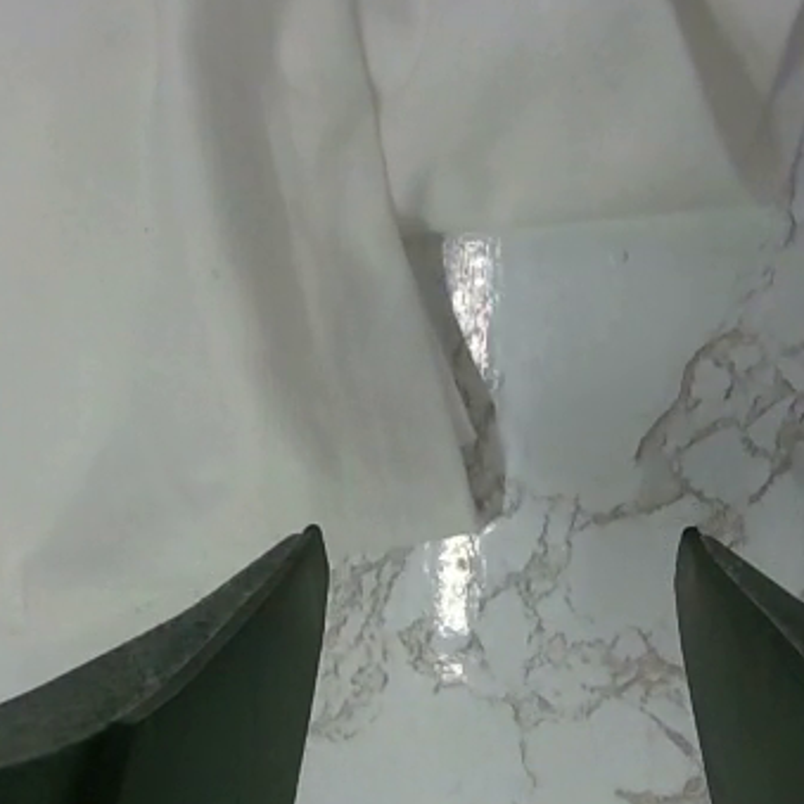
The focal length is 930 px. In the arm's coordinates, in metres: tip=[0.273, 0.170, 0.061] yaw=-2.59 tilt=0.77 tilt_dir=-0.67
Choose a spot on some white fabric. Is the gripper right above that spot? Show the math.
White fabric: pixel (100, 117)
Going straight down, the gripper lands at: (573, 493)
Gap right in the image ~ -0.109 m
Gap up in the image ~ 0.082 m
Image right, in the arm's axes = (cos(yaw), sin(yaw)) = (cos(-2.59), sin(-2.59)) = (-0.852, -0.524)
Image up, in the arm's axes = (-sin(yaw), cos(yaw)) = (0.524, -0.852)
Move = gap right * image right + gap up * image up = -0.109 * (-0.852, -0.524) + 0.082 * (0.524, -0.852) = (0.136, -0.013) m
New position = tip + move = (0.273, 0.170) + (0.136, -0.013) = (0.409, 0.157) m
Length of the move = sqrt(0.136**2 + (-0.013)**2) = 0.137 m
Lined up (within 0.02 m)? 0.137 >= 0.02, so no
